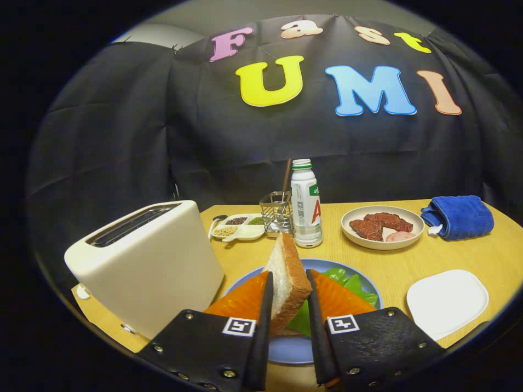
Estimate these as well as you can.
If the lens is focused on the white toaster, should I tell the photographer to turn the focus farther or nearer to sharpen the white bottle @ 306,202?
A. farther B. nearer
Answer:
A
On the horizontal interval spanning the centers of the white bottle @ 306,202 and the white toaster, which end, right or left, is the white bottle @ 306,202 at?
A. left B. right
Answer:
B
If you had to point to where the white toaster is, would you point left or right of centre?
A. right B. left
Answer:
B
